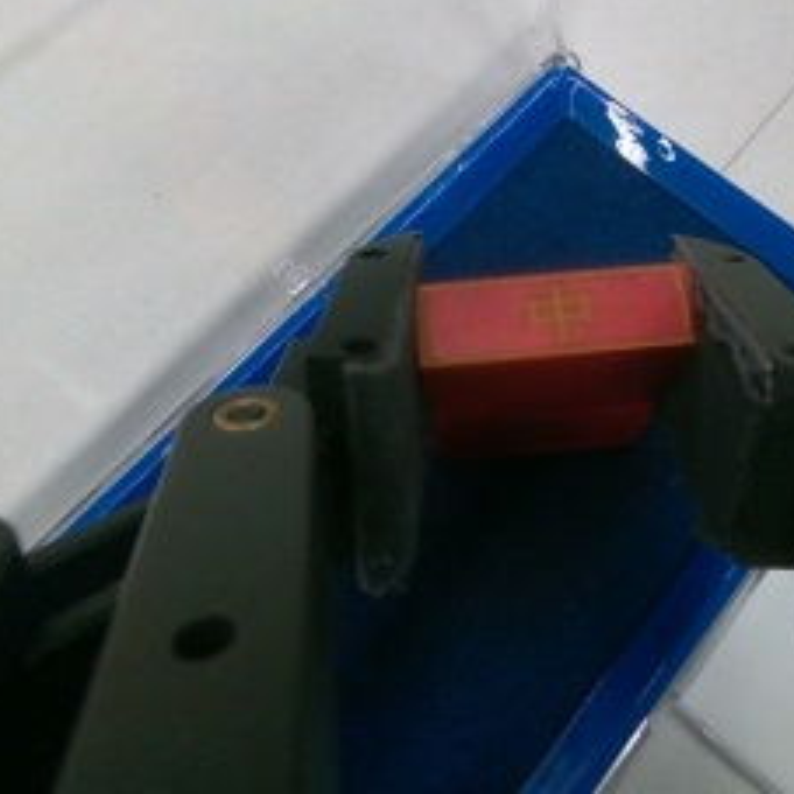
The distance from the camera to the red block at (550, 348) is 3.7 inches.
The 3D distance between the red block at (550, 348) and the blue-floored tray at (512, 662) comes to 1.9 inches.
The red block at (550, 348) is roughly 1.3 inches across.
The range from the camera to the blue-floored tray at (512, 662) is 4.4 inches.
